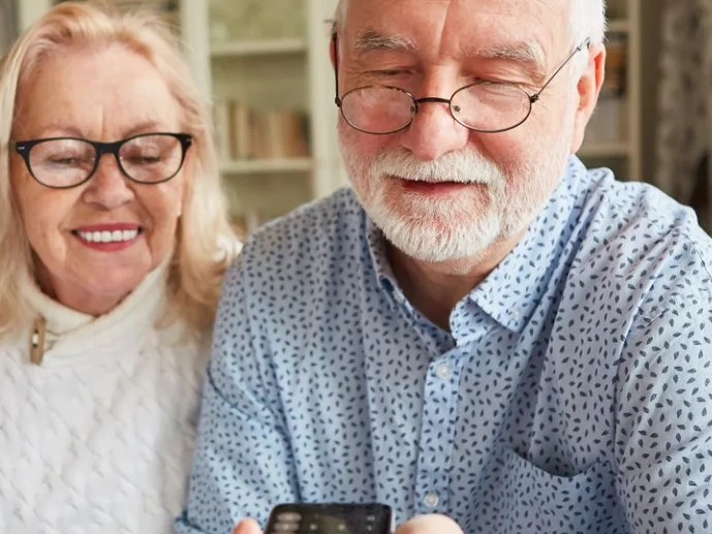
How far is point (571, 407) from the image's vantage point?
1.01 metres

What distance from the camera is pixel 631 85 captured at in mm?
3543

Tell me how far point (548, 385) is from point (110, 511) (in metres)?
0.50

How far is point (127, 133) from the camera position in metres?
1.27

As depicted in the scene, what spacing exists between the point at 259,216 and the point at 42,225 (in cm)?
243

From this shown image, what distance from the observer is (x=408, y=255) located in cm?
112

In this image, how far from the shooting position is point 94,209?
1251mm

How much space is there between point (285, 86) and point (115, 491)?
261cm

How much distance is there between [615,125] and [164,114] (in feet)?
8.41

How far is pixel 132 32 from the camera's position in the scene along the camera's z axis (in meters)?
1.32

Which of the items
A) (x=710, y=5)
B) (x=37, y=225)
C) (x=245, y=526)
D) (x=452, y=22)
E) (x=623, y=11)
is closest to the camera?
(x=245, y=526)

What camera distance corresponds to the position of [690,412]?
2.93 ft

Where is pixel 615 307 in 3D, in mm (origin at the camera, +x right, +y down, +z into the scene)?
(223, 36, 990)

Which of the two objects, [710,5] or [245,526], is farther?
[710,5]

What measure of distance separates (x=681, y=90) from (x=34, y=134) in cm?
254

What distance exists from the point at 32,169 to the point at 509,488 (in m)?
0.63

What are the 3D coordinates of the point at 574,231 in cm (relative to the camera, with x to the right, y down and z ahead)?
(21, -3, 110)

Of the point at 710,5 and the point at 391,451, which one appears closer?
the point at 391,451

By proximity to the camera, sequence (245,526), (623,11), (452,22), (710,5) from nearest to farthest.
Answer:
1. (245,526)
2. (452,22)
3. (710,5)
4. (623,11)

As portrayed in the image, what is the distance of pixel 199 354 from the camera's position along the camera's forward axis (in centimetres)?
129

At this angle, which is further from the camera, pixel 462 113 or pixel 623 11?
pixel 623 11

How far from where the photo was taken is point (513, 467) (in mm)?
1065

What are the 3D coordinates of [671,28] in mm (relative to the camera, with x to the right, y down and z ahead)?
(914, -695, 3396)
